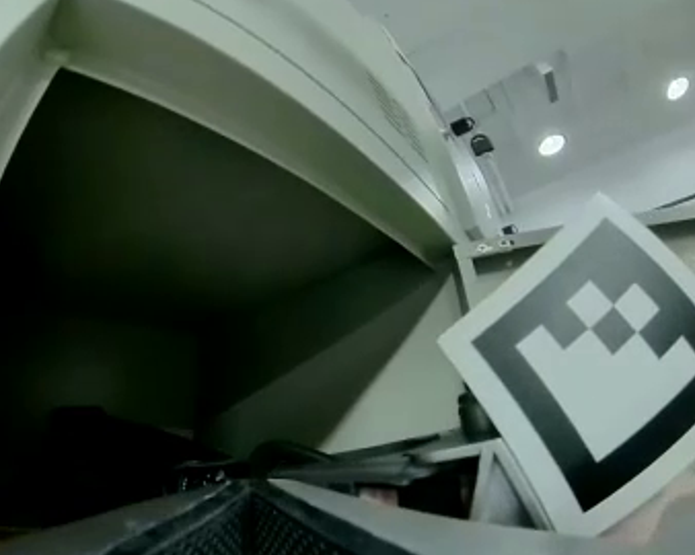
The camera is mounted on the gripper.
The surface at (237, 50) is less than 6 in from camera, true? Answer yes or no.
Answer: Yes.
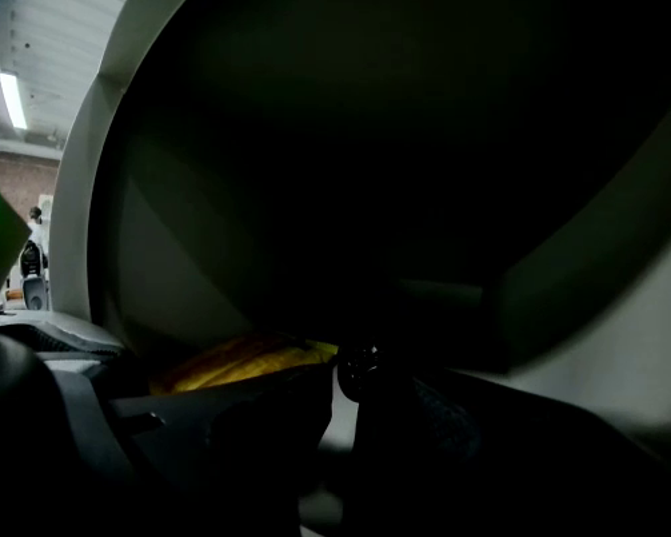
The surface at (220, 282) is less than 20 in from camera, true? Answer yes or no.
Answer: Yes.
